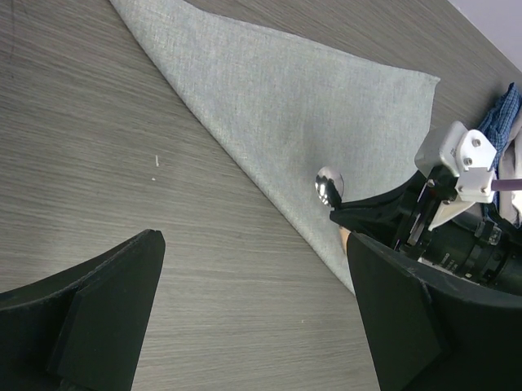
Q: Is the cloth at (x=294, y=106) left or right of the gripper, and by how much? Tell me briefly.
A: Something like 4.4 centimeters right.
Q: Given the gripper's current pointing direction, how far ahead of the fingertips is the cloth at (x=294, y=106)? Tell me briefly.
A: Approximately 24.3 centimeters.
